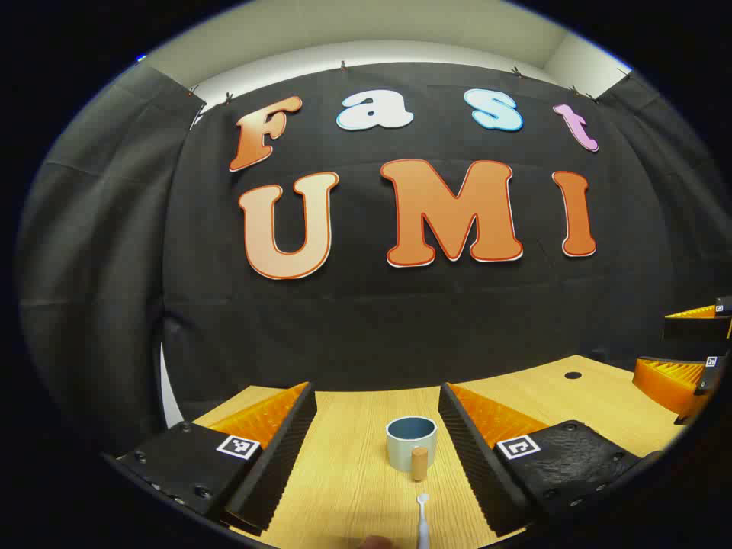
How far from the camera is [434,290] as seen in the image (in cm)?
62.4

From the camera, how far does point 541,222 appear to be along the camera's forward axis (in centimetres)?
57.5

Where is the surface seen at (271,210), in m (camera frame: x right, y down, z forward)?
(-0.282, -0.217, 0.662)

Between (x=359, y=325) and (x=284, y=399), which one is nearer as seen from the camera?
(x=284, y=399)

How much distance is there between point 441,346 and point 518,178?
2.041 feet

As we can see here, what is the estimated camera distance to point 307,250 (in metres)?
0.66

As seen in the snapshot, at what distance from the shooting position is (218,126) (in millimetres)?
698

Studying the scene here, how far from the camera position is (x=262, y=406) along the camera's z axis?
0.09 m

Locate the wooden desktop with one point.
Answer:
(340, 488)

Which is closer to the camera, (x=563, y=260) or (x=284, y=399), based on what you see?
(x=284, y=399)

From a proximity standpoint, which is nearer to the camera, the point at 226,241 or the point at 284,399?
the point at 284,399

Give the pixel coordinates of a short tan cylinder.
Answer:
(418, 463)

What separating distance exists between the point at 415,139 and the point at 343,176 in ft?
0.86

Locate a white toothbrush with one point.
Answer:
(423, 525)

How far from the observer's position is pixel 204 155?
696 mm

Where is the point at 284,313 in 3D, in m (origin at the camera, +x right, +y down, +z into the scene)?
(-0.237, 0.127, 0.666)

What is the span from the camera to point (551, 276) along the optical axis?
0.57 meters

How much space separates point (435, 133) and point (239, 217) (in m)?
0.69

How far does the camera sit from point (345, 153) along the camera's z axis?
0.65m

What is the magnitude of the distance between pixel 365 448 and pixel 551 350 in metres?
0.65
